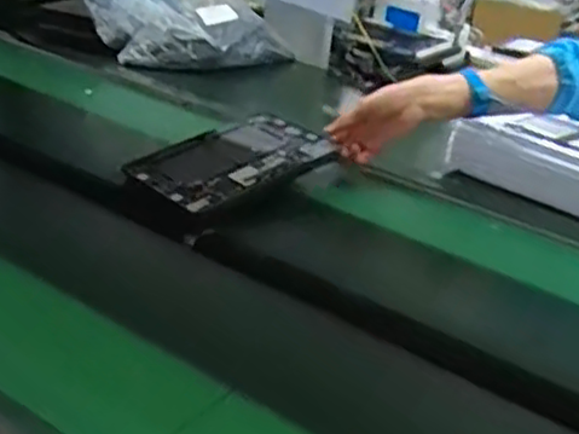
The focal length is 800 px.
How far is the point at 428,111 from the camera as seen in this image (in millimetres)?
1060

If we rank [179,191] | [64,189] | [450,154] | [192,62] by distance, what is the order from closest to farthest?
1. [179,191]
2. [450,154]
3. [192,62]
4. [64,189]

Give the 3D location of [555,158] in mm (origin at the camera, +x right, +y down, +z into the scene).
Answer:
(347, -76, 1060)

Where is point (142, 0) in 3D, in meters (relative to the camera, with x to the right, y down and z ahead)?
(-0.274, -0.401, 1.503)

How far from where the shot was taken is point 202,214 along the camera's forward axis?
944 mm

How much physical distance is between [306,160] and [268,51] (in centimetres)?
51.8

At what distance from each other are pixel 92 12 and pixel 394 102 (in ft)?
2.08

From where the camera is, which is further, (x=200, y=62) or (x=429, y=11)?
(x=429, y=11)

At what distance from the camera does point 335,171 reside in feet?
3.52

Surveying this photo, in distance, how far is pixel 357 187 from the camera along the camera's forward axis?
1.11 m

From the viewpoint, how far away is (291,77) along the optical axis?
1.61m

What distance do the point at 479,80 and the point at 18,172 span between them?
901mm

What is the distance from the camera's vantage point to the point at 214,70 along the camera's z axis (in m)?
1.47

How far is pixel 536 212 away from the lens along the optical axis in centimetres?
112.8

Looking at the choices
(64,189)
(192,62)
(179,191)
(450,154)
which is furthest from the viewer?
(64,189)

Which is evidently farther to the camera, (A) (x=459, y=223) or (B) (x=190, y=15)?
(B) (x=190, y=15)

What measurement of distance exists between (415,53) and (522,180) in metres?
0.53

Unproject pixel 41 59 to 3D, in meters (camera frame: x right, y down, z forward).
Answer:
(-0.385, -0.244, 1.253)

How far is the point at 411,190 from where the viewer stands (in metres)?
1.15

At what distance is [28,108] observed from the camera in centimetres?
137.5

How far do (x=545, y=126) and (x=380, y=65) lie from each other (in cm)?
47.1

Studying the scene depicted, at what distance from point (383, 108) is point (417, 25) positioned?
0.74 m

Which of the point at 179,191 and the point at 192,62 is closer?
the point at 179,191
